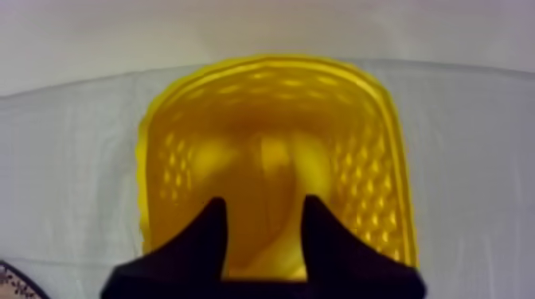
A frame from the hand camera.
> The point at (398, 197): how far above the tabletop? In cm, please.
9.2 cm.
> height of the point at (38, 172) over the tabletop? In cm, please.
0.0 cm.
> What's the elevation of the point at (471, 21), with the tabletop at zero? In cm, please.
6.3 cm.
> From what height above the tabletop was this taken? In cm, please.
29.5 cm.
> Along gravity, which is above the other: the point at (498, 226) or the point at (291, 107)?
The point at (291, 107).
